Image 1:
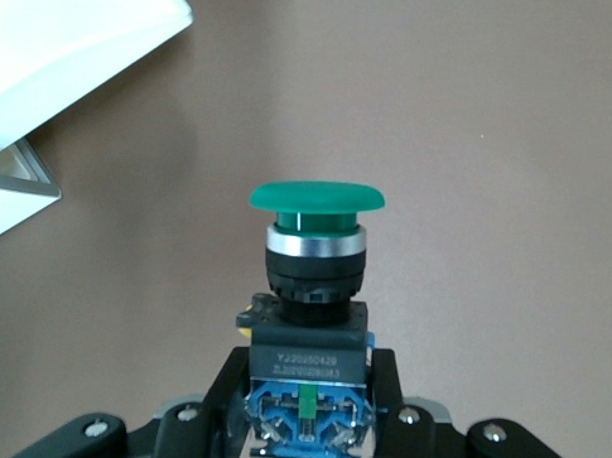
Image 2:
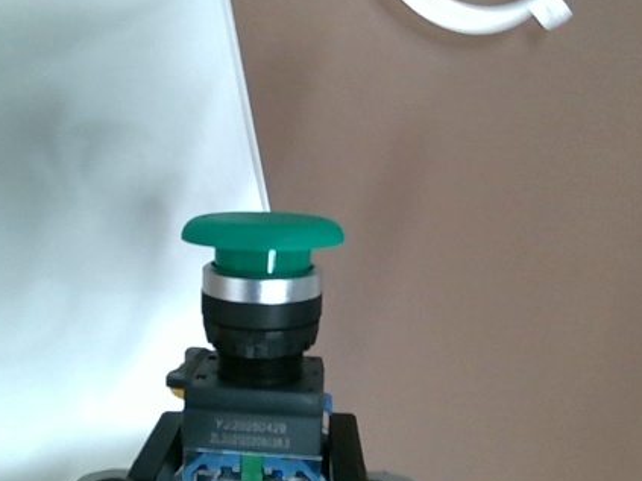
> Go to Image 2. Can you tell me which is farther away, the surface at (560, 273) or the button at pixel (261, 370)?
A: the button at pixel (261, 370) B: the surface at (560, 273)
B: the surface at (560, 273)
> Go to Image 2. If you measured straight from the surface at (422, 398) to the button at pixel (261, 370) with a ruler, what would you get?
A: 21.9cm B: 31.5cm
B: 31.5cm
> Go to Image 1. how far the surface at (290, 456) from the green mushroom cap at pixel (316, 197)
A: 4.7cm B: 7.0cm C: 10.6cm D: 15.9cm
B: 7.0cm
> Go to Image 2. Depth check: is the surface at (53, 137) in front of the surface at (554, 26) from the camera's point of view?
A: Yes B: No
A: Yes
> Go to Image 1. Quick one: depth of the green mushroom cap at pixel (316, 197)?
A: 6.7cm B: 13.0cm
B: 13.0cm
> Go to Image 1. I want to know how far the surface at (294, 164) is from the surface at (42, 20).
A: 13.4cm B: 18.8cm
B: 18.8cm
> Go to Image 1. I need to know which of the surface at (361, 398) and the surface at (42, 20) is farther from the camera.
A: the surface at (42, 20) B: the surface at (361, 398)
A: the surface at (42, 20)
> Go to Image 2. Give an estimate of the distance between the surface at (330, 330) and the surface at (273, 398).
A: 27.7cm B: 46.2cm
A: 27.7cm
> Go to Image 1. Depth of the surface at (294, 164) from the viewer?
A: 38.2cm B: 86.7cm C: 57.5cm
A: 38.2cm
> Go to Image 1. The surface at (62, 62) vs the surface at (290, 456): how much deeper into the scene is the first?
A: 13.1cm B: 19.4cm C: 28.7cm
A: 13.1cm
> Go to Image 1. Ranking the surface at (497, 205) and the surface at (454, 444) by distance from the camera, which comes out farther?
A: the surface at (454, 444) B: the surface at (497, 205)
B: the surface at (497, 205)
